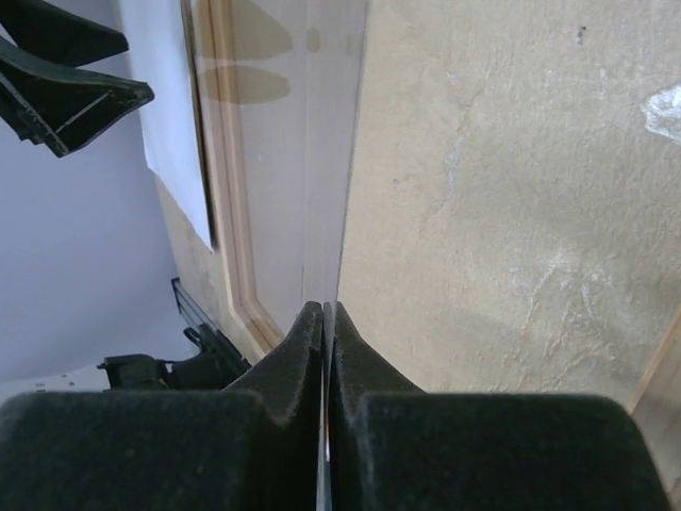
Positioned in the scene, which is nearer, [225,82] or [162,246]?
[225,82]

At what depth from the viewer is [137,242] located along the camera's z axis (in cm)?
78.3

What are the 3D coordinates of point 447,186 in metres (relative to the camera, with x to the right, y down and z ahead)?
(0.040, -0.026, 0.174)

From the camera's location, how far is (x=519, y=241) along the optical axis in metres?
0.152

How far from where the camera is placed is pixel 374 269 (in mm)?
233

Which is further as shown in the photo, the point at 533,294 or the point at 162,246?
the point at 162,246

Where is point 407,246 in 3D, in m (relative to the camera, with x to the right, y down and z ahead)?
(0.029, -0.004, 0.206)

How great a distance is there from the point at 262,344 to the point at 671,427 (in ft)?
1.077

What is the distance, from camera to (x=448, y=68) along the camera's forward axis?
0.159 meters

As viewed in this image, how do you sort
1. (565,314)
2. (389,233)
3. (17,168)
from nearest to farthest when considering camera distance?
(565,314)
(389,233)
(17,168)

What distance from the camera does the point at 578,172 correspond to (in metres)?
0.129

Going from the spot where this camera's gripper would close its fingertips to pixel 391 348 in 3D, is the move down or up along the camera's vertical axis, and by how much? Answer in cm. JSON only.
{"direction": "down", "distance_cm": 3.1}

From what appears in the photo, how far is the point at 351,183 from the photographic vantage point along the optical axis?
23.0cm

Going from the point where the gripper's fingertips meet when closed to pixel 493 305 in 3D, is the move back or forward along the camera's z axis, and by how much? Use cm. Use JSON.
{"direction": "forward", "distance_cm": 2.0}

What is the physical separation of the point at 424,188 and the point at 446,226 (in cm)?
1.8

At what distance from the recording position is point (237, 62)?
31.4 centimetres

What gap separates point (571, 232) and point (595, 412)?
114 millimetres

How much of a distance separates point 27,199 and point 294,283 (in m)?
0.576

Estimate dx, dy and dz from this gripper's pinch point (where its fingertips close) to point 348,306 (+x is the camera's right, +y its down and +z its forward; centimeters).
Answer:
(1.0, 1.2, 12.0)

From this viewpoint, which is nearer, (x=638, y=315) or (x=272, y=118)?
(x=638, y=315)

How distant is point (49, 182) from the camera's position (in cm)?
69.4

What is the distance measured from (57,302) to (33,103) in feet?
1.760

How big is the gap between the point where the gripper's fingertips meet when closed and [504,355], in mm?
72

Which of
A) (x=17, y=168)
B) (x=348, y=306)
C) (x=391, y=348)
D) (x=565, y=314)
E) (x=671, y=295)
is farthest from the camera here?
(x=17, y=168)

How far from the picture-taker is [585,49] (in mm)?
119

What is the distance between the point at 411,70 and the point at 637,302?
0.110 meters

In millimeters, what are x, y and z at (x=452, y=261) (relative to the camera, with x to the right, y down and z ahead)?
(44, 2, 182)
